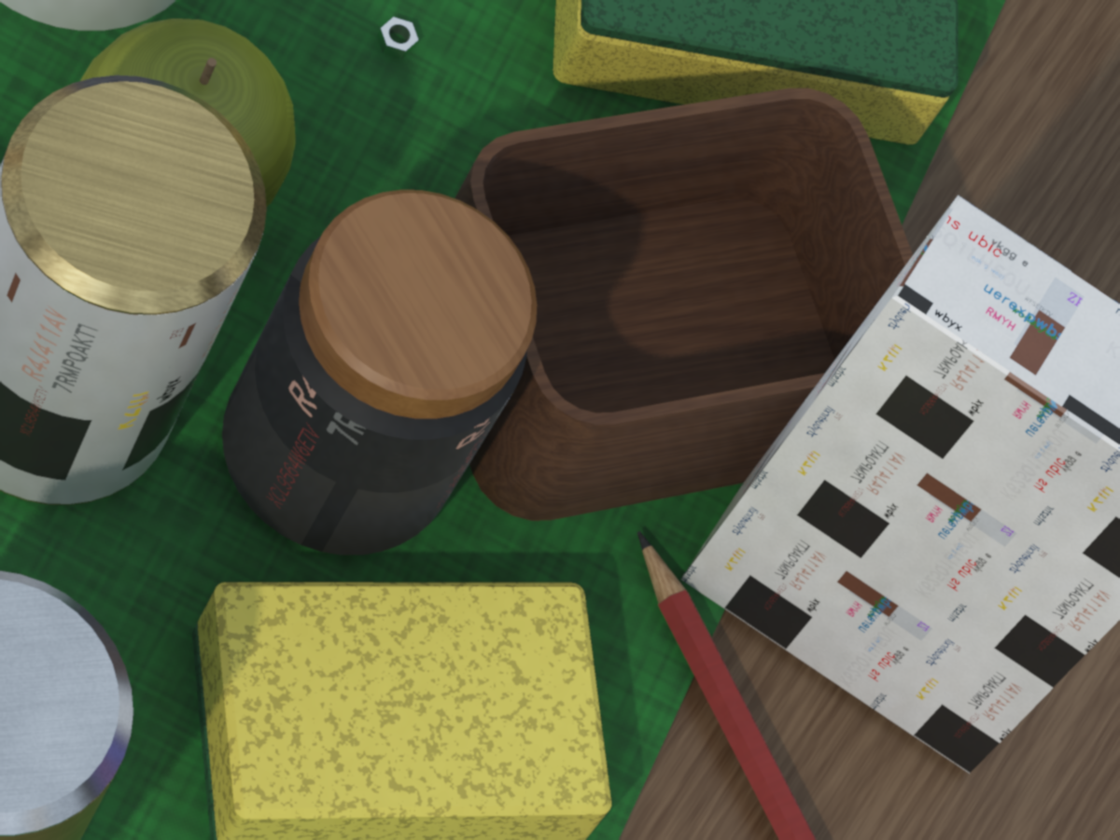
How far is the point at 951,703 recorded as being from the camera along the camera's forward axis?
1.256 m

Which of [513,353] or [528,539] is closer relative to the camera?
[513,353]

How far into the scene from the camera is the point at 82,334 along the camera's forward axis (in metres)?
1.148

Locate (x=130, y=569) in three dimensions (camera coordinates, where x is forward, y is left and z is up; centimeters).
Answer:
(123.6, 11.3, -4.0)

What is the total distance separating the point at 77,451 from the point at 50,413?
0.067 ft

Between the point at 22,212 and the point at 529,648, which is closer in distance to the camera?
the point at 22,212

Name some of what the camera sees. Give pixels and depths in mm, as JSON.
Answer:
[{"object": "sponge", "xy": [399, 712], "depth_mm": 1205}, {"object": "bin", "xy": [678, 290], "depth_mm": 1316}]

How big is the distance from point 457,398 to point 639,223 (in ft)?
0.539

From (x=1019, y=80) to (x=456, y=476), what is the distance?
25.4 cm

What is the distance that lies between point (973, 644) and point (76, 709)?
0.265 meters

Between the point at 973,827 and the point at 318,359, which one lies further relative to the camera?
the point at 973,827

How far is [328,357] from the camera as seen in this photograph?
1175mm

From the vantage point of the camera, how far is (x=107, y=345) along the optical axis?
1.151 m

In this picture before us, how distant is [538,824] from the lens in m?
1.213

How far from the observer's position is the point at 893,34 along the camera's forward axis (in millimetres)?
1335

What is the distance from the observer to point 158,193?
1146mm

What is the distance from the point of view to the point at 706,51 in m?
1.319

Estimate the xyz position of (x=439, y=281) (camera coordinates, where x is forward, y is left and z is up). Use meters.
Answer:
(1.184, 0.031, 0.035)
